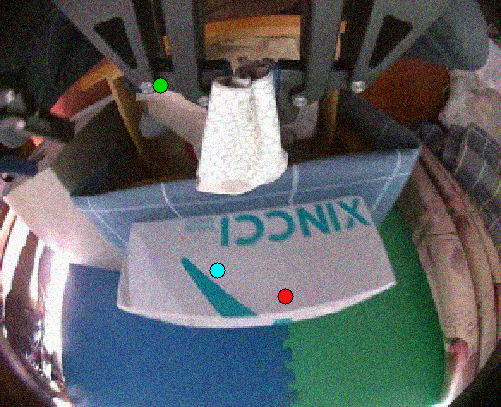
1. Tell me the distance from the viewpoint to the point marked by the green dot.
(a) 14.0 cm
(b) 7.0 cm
(b)
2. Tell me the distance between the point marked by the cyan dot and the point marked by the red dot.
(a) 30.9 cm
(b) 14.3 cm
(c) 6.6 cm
(c)
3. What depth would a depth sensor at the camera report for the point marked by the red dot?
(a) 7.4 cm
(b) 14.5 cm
(b)
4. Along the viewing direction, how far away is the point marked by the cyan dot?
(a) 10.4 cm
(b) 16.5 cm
(b)
